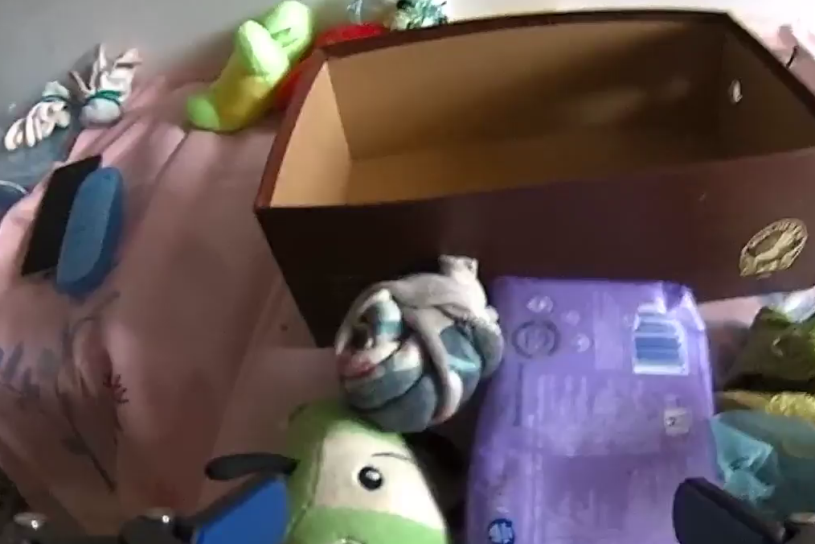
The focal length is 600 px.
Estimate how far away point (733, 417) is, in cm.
23.5
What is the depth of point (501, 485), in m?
0.226
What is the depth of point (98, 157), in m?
0.553
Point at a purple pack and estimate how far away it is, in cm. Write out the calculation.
Position in the image: (587, 437)
Opposite edges: (474, 434), (712, 441)
Size in the image = √((712 - 474)² + (441 - 434)²) = 238 px
Real size ≈ 9.7 cm
Distance from the camera = focal length × real size / size in the image = 600 × 9.7 / 238 = 24.5 cm
